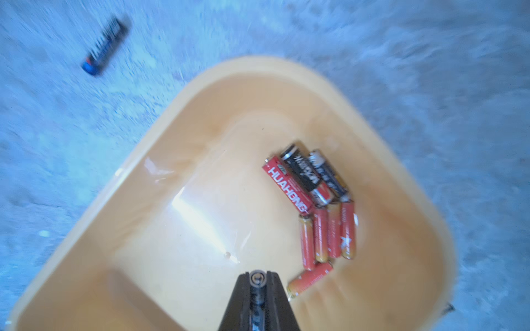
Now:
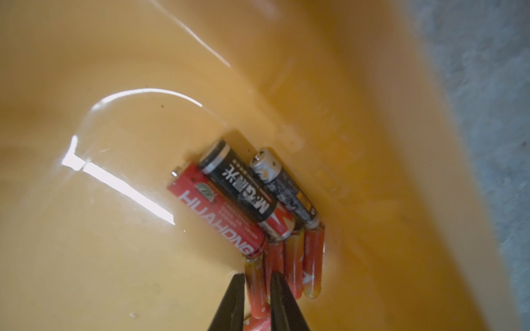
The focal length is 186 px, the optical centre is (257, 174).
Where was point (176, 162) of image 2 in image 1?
[271, 149]
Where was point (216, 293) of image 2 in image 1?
[280, 242]
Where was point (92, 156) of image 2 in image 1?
[233, 143]
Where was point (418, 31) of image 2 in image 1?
[415, 83]
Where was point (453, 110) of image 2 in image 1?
[451, 129]
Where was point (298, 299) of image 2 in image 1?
on the gripper
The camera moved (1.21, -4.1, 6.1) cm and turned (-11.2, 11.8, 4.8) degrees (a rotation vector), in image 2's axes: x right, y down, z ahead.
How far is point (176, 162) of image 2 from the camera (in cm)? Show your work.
In image 1: (271, 149)
Lens distortion: small
Without the rotation = (271, 149) rotated by (11.2, -11.8, -4.8) degrees = (228, 111)
Parallax in x = 228 − 176 = 52 px
Pixels from centre = 228 − 257 = -29 px
Depth = (focal length × move right − pixels from centre × move ahead) ÷ parallax = (186 × 1.21 − (-29) × 6.1) ÷ 52 = (225.06 − (-176.9)) ÷ 52 = 401.96 ÷ 52 = 7.7 cm
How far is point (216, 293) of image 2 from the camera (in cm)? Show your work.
In image 1: (280, 242)
Lens distortion: small, but non-square pixels can throw off triangulation
Depth ≈ 10.5 cm
